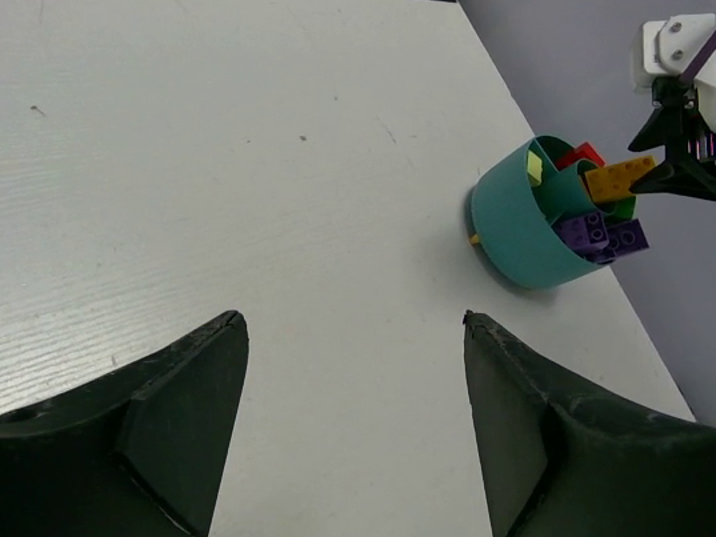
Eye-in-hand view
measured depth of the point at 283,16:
20.6 in
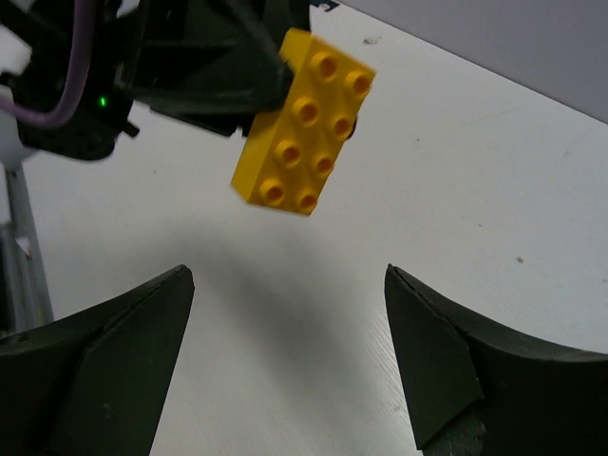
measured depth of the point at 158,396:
4.5 in
